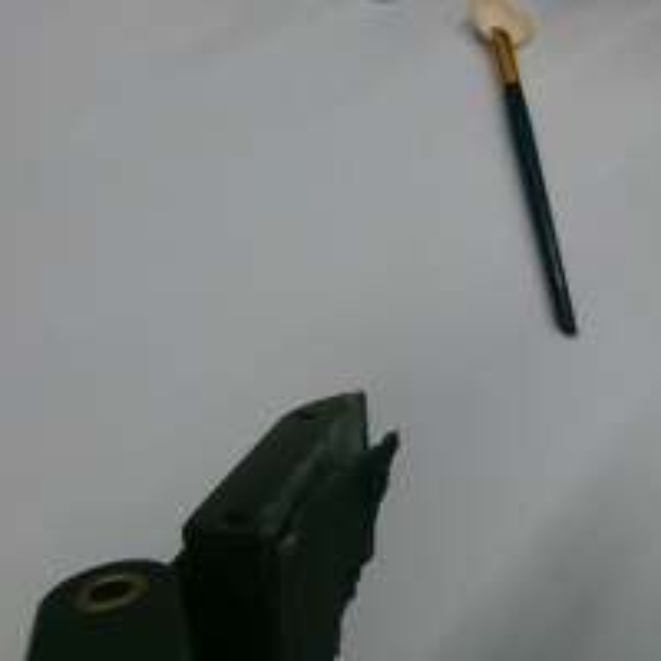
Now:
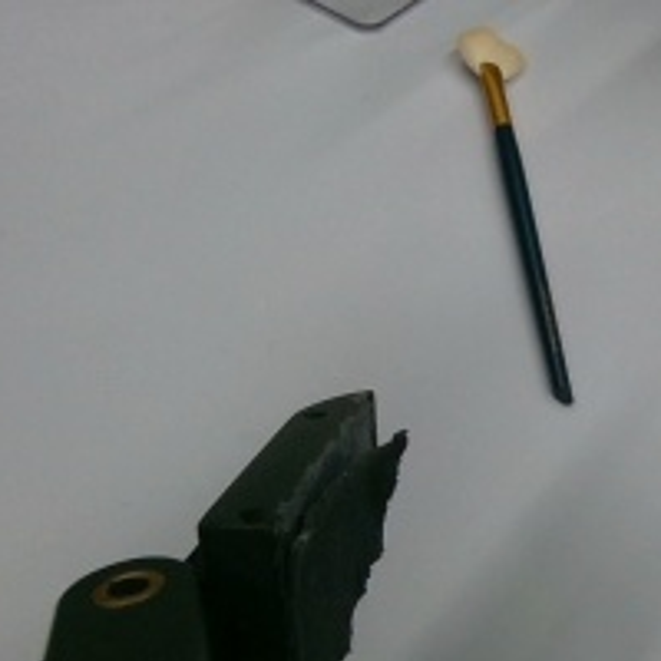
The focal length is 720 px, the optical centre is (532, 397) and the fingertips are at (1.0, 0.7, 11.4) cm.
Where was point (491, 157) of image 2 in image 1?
[500, 115]
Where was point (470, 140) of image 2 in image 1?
[480, 100]
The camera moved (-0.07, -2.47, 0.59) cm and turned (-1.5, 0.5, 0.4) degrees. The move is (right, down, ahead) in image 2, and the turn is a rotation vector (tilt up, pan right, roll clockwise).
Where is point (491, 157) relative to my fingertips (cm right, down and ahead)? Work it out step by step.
Match in image 1: (500, 115)
Lens distortion: small
With the camera's turn undone = (500, 115) rotated by (1.5, -0.5, -0.4) degrees = (491, 93)
Shift in y = 93 − 157 = -64 px
Pixels from centre = 93 − 397 = -304 px
Depth = (focal length × move down − pixels from centre × move ahead) / shift = (720 × (-2.47) − (-304) × 0.59) / (-64) = (-1778.4 − (-179.36)) / (-64) = -1599.04 / (-64) = 25.0 cm
Right of the camera = (x − centre x) × depth / focal length = (491 − 532) × 25.0 / 720 = -1.4 cm
Down from the camera = (y − centre y) × depth / focal length = (157 − 397) × 25.0 / 720 = -8.3 cm
From the fingertips = (right, down, depth) − fingertips = (-1.4, -8.3, 25.0) − (1.0, 0.7, 11.4) = (-2.4, -9.0, 13.6) cm
Between the fingers? no
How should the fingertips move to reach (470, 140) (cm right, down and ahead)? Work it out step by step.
Match in image 1: (480, 100)
Lens distortion: small
With the camera's turn undone = (480, 100) rotated by (1.5, -0.5, -0.4) degrees = (471, 78)
Shift in y = 78 − 140 = -62 px
Pixels from centre = 78 − 397 = -319 px
Depth = (focal length × move down − pixels from centre × move ahead) / shift = (720 × (-2.47) − (-319) × 0.59) / (-62) = (-1778.4 − (-188.21)) / (-62) = -1590.19 / (-62) = 25.6 cm
Right of the camera = (x − centre x) × depth / focal length = (470 − 532) × 25.6 / 720 = -2.2 cm
Down from the camera = (y − centre y) × depth / focal length = (140 − 397) × 25.6 / 720 = -9.1 cm
From the fingertips = (right, down, depth) − fingertips = (-2.2, -9.1, 25.6) − (1.0, 0.7, 11.4) = (-3.2, -9.8, 14.2) cm
Between the fingers? no
